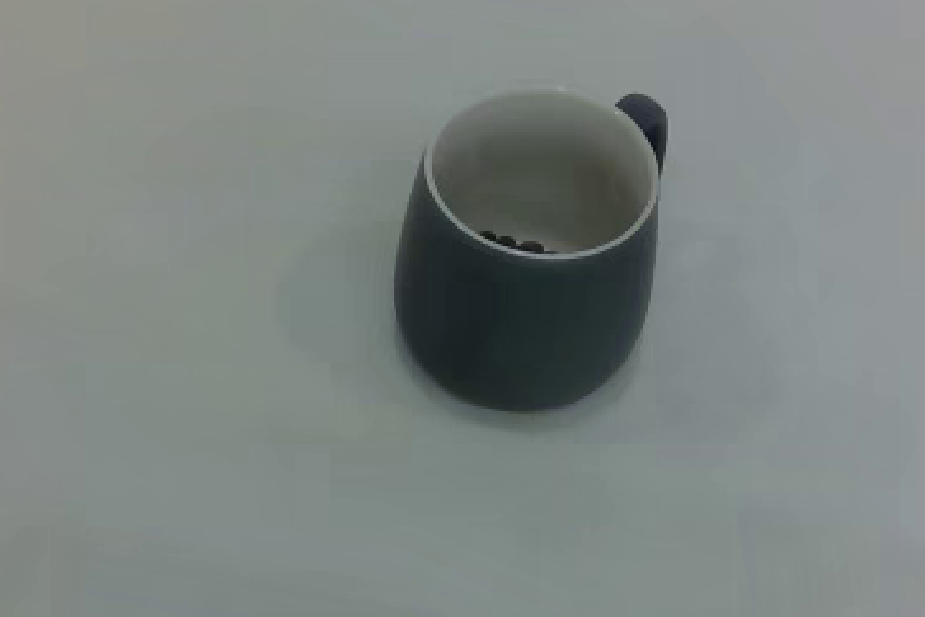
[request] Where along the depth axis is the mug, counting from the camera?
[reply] The camera is 57.1 centimeters from the mug.
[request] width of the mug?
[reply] It's about 8.7 centimeters across.
